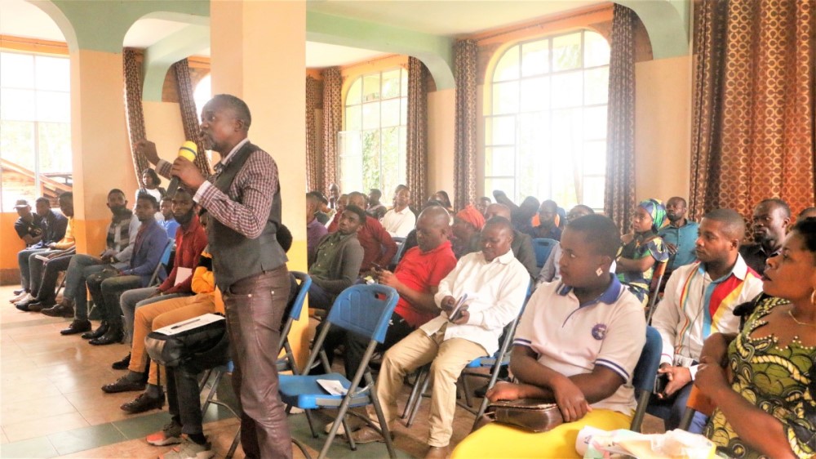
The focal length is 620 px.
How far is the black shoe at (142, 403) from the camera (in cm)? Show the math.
Edges: (120, 407), (165, 398)
Real size across the view ≈ 26.7 cm
Size in the image = √((165 − 120)² + (407 − 398)²) = 46 px
Depth = focal length × real size / size in the image = 620 × 26.7 / 46 = 359.9 cm
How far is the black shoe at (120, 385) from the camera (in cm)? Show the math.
Edges: (101, 386), (145, 381)
Real size across the view ≈ 28.5 cm
Size in the image = √((145 − 101)² + (386 − 381)²) = 44 px
Depth = focal length × real size / size in the image = 620 × 28.5 / 44 = 401.6 cm
